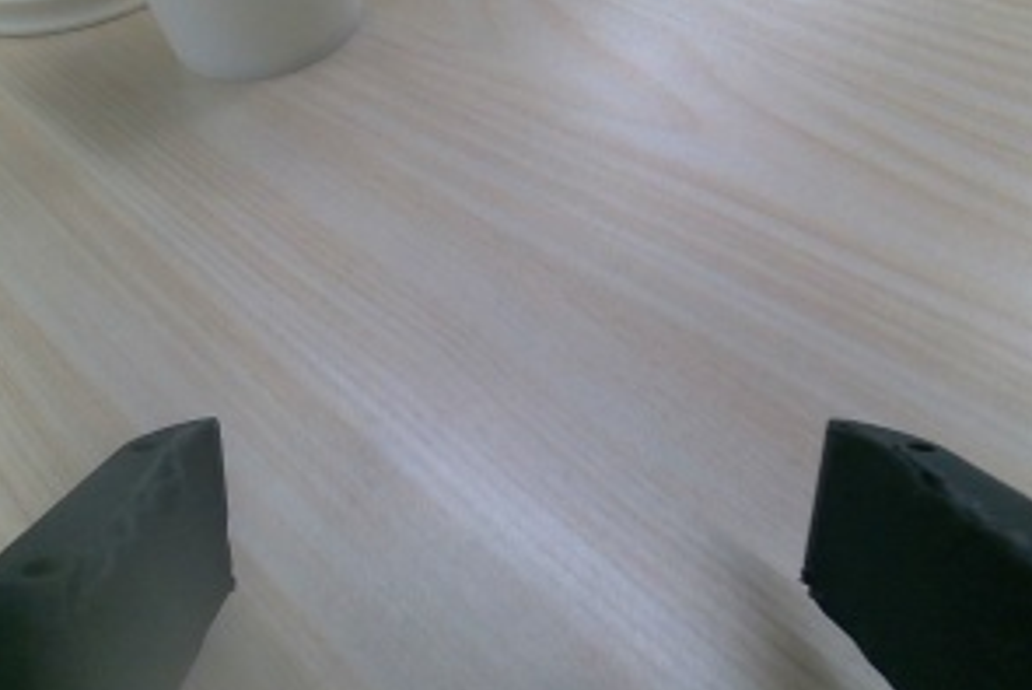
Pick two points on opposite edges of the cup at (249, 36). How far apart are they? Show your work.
True size ≈ 4.7 cm
Endpoints: (166, 36), (348, 36)
Size in the image = 348 - 166 = 182 px
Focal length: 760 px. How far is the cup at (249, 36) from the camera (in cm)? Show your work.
Distance from the camera = focal length · true size / size in the image = 760 · 4.7 / 182 = 19.6 cm
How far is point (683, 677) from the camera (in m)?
0.112
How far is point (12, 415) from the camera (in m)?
0.148
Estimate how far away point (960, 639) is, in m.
0.071
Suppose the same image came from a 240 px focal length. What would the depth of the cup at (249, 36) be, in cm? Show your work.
Distance from the camera = focal length · true size / size in the image = 240 · 4.7 / 182 = 6.2 cm
